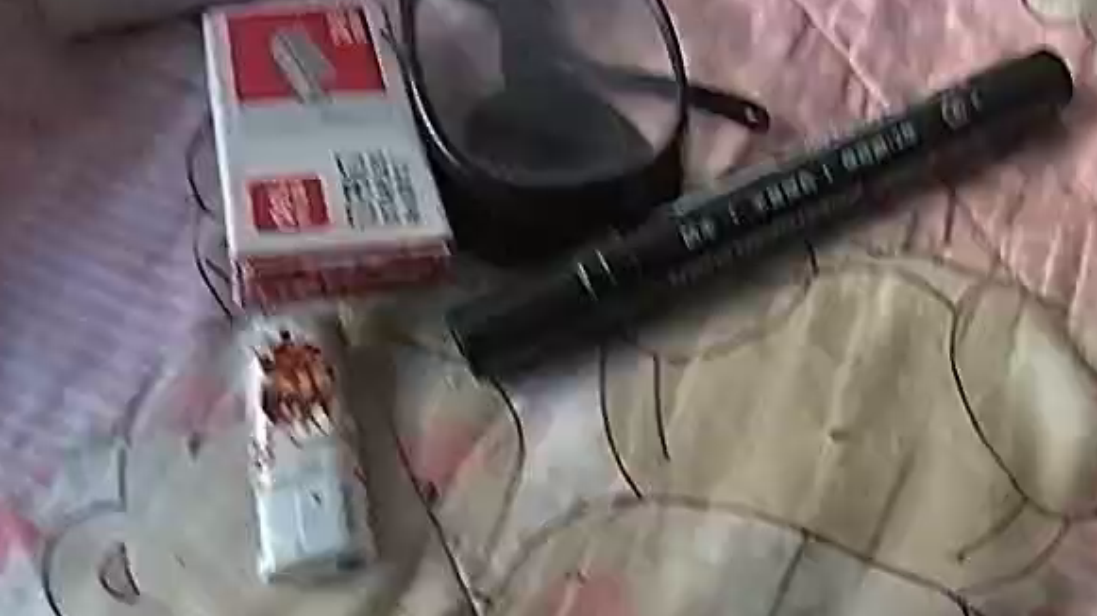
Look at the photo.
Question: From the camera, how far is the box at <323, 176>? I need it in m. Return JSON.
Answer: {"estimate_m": 0.201}

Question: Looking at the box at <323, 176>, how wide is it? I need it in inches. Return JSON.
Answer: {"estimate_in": 1.4}

